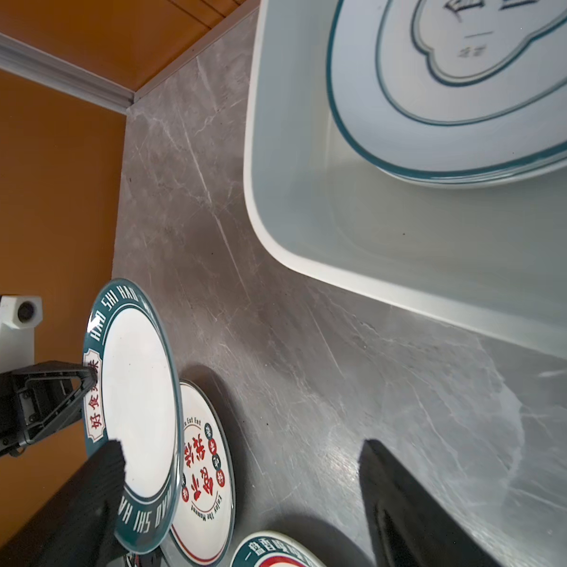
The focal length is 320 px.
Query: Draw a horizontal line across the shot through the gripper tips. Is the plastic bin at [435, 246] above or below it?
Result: above
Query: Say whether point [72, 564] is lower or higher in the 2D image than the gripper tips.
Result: lower
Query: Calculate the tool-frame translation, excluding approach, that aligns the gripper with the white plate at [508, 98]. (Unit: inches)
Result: right by 5.6, up by 3.5
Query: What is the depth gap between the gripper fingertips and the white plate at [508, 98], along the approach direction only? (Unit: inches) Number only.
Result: 4.9
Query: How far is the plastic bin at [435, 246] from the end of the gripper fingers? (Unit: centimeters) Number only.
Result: 18.8
